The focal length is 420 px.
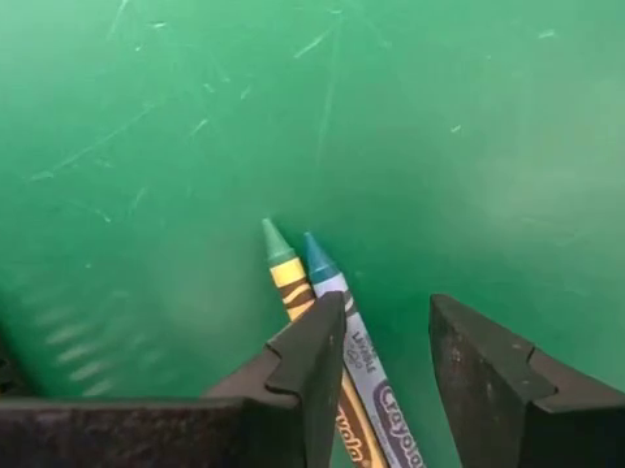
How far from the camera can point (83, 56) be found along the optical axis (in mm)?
126

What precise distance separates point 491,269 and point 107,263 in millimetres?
110

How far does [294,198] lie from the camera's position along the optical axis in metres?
0.117

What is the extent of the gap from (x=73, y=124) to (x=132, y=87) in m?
0.021

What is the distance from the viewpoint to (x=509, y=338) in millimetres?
75

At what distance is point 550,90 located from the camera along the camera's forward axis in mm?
102

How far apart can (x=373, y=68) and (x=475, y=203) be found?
0.147ft

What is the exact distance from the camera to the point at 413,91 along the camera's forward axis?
0.109 meters

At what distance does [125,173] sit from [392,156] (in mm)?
77

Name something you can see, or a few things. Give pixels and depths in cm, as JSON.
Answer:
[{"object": "blue crayon", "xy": [352, 351], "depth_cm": 10.9}]

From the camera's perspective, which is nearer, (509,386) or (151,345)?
(509,386)

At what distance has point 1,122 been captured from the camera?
0.435ft

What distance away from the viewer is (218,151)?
12.0cm

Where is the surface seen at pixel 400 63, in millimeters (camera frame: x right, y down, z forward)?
(23, -45, 109)

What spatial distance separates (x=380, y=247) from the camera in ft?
0.373

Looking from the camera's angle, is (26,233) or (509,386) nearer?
(509,386)

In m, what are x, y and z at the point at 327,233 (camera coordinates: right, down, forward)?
(0.004, 0.000, 0.116)

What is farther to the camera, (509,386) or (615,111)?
(615,111)
